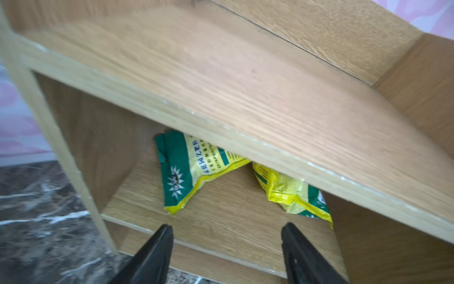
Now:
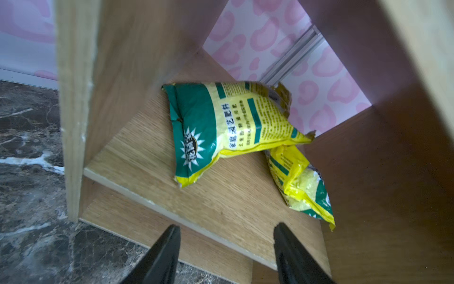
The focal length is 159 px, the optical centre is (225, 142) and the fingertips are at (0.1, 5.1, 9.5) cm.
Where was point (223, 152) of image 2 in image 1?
[203, 177]
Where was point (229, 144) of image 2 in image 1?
[203, 171]
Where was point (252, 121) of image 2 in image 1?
[216, 148]
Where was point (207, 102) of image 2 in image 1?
[182, 142]
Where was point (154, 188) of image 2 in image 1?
[151, 219]
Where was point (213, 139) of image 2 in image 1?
[188, 171]
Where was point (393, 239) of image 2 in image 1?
[398, 226]
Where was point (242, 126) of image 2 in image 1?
[208, 155]
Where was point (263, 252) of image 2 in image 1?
[256, 259]
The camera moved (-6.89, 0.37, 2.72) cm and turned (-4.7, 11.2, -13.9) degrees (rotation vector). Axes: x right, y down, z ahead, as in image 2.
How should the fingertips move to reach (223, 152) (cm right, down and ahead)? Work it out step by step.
Same point in image 1: (203, 177)
Lens distortion: small
With the camera's turn undone = (203, 177) rotated by (4.7, -11.2, 13.9) degrees = (164, 155)
Disparity in x = 164 - 223 = -59 px
Pixels from centre = 164 - 225 = -61 px
Depth = (focal length · move right - pixels from centre · move ahead) / disparity = (159 · (-6.89) - (-61) · 2.72) / (-59) = (-1095.51 - (-165.92)) / (-59) = -929.59 / (-59) = 15.8 cm
Right of the camera = (x - centre x) · depth / focal length = (223 - 225) · 15.8 / 159 = -0.2 cm
Down from the camera = (y - centre y) · depth / focal length = (152 - 142) · 15.8 / 159 = 1.0 cm
Offset = (right, down, depth) - fingertips = (-0.2, 1.0, 15.8) - (0.1, 5.1, 9.5) = (-0.3, -4.1, 6.3) cm
Between the fingers? no
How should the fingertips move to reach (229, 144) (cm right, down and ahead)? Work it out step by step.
Same point in image 1: (203, 171)
Lens distortion: small
With the camera's turn undone = (203, 171) rotated by (4.7, -11.2, 13.9) degrees = (166, 149)
Disparity in x = 166 - 229 = -63 px
Pixels from centre = 166 - 225 = -59 px
Depth = (focal length · move right - pixels from centre · move ahead) / disparity = (159 · (-6.89) - (-59) · 2.72) / (-63) = (-1095.51 - (-160.48)) / (-63) = -935.03 / (-63) = 14.8 cm
Right of the camera = (x - centre x) · depth / focal length = (229 - 225) · 14.8 / 159 = 0.4 cm
Down from the camera = (y - centre y) · depth / focal length = (144 - 142) · 14.8 / 159 = 0.2 cm
Offset = (right, down, depth) - fingertips = (0.4, 0.2, 14.8) - (0.1, 5.1, 9.5) = (0.3, -4.9, 5.3) cm
Between the fingers? no
